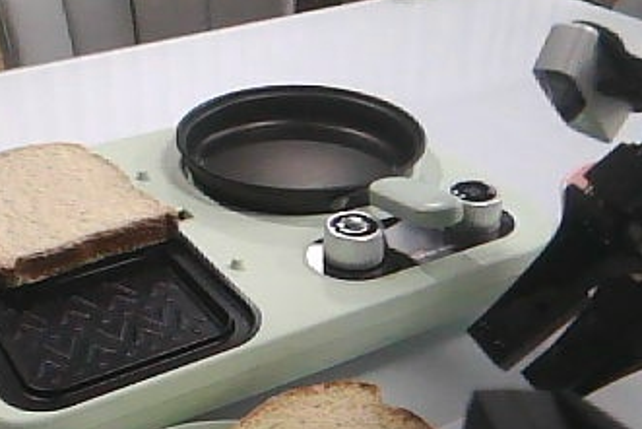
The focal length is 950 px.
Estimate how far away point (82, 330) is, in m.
0.48
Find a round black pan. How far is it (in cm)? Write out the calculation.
Pixel: (289, 146)
Opposite edges: (179, 149), (423, 149)
Span in pixels = 423 − 179 = 244 px
Actual span ≈ 15.7 cm
Depth = focal length × actual span / span in pixels = 950 × 15.7 / 244 = 61.1 cm
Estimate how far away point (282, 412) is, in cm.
45.8
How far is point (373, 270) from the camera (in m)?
0.51
